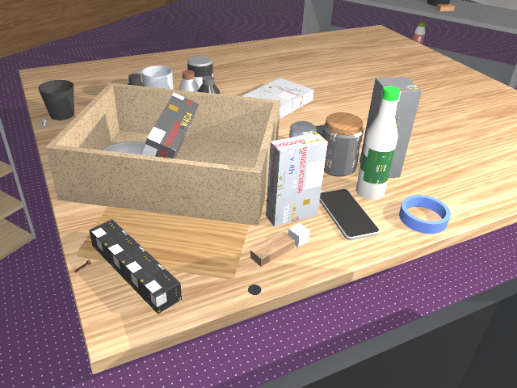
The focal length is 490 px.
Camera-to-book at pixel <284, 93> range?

134.0 centimetres.

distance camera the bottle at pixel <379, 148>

94.1 centimetres.

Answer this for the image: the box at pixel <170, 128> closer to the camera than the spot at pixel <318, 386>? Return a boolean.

False

